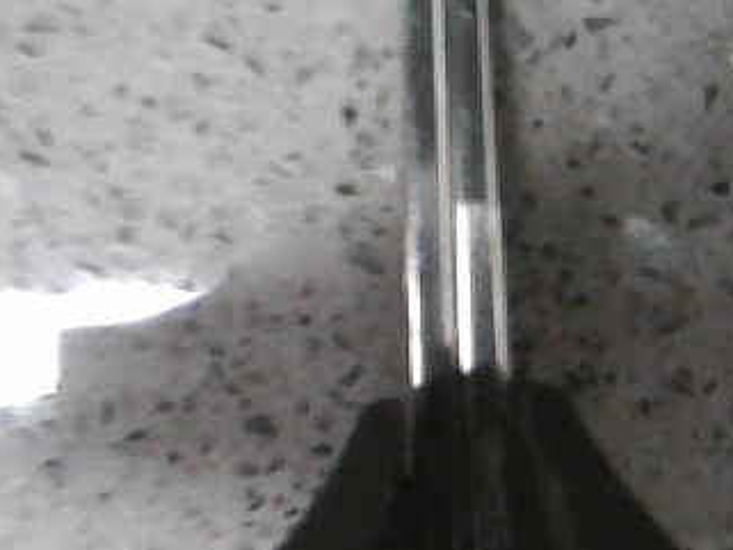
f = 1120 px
> Between pixel x=583, y=391 and pixel x=690, y=140, how far is it in centimeters?
3.1cm
> Determine whether pixel x=583, y=391 is located at a distance greater than 6cm from the camera.
Yes
> Distance of pixel x=425, y=208 from the lens in centimeters?
12.3cm
> What's the z-distance of pixel x=147, y=441 from the camera in centimeters?
13.5cm
